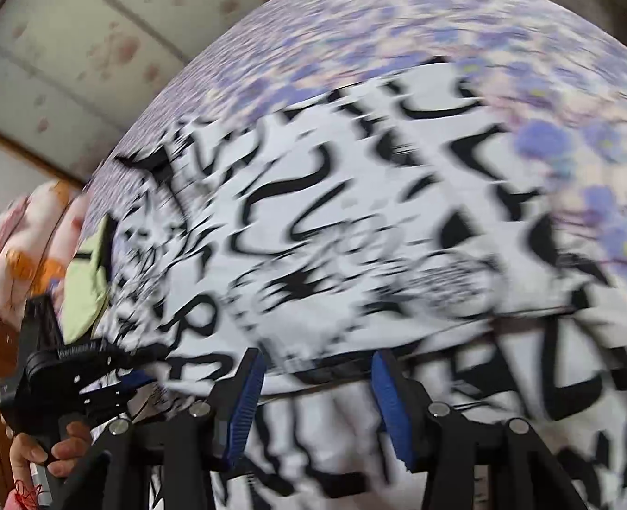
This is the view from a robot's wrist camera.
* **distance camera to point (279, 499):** 0.15 meters.
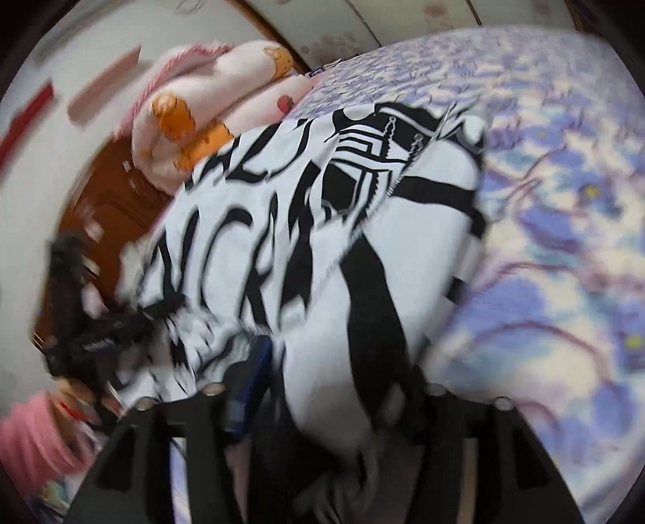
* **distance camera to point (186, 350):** 0.17 meters.
